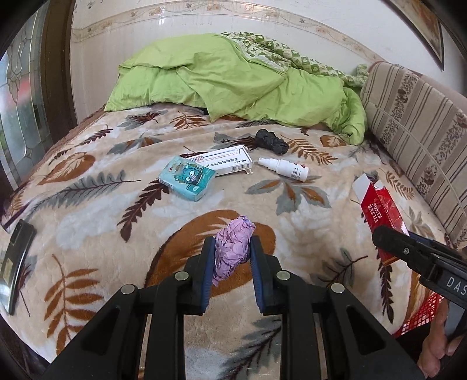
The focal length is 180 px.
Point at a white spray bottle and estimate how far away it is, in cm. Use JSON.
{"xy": [285, 169], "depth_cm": 32.1}
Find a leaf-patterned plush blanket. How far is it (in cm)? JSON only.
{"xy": [88, 210], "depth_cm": 19.9}
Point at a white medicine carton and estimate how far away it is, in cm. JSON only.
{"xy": [225, 164], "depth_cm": 30.1}
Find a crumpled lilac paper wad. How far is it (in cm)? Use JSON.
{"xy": [233, 248], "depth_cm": 10.5}
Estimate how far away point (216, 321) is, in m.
0.133
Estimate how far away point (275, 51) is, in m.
0.614
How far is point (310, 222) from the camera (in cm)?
24.6
